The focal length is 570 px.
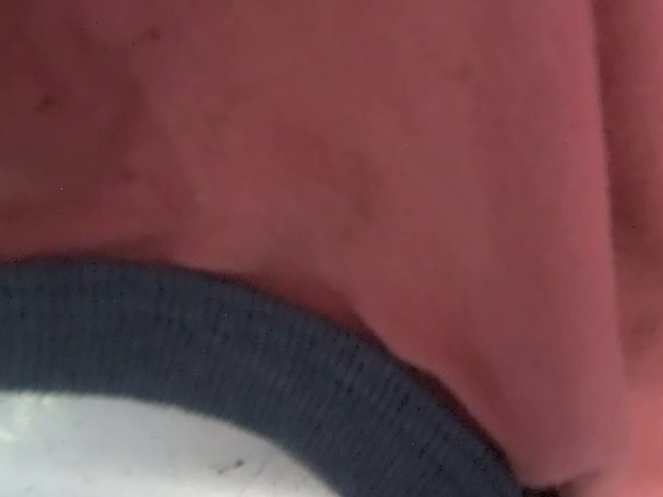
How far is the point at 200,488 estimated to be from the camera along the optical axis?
10.5cm

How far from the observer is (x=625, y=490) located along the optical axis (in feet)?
0.297

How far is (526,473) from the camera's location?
0.082 metres

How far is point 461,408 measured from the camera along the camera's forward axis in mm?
80

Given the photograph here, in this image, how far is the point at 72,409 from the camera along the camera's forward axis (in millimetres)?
98

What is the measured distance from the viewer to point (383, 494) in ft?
0.266

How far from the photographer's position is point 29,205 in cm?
7.7

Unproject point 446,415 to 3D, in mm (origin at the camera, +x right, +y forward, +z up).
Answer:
(16, 80, -21)

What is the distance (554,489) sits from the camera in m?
0.083

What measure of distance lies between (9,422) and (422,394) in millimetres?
62

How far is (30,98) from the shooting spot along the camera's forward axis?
0.230ft

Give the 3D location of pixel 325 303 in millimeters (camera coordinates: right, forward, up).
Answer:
(0, 78, -6)

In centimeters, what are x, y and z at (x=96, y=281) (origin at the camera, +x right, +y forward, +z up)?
(-2.7, 7.9, -0.3)
